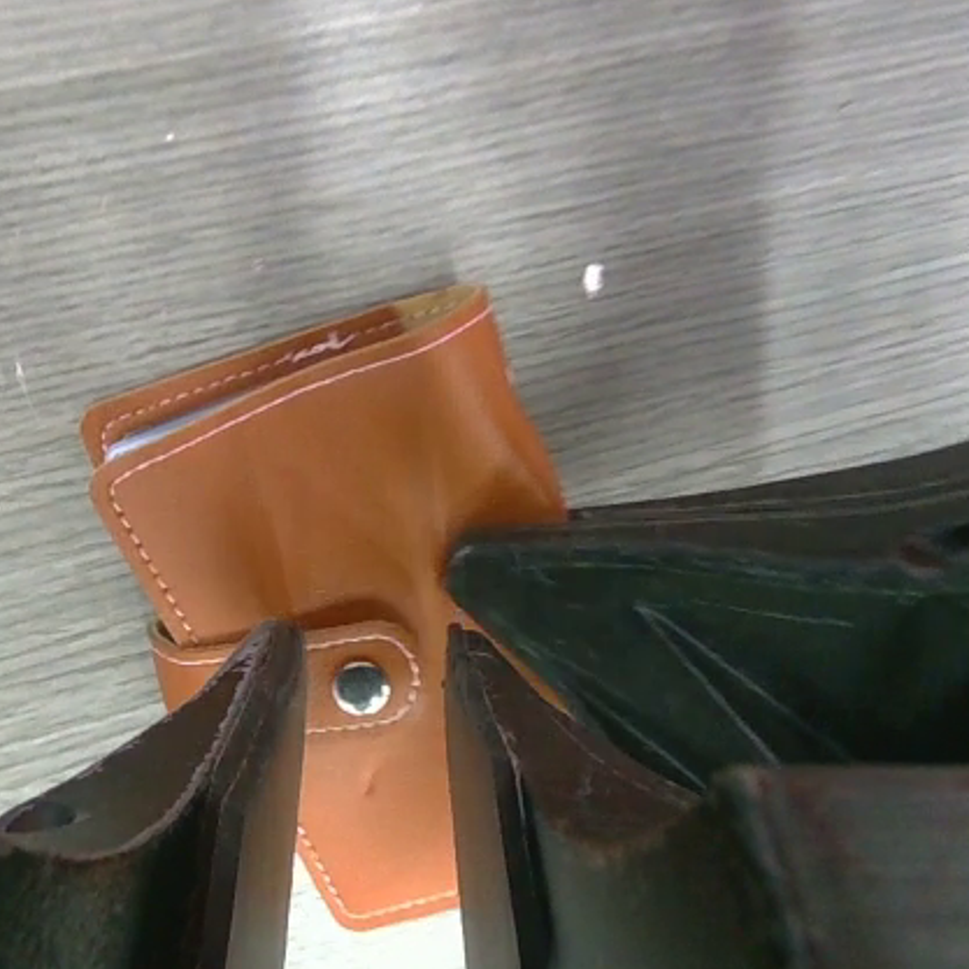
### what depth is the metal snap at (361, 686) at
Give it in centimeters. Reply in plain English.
Close to 15.8cm.

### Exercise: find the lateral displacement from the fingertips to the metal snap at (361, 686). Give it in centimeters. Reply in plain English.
Estimate: 0.2cm left.

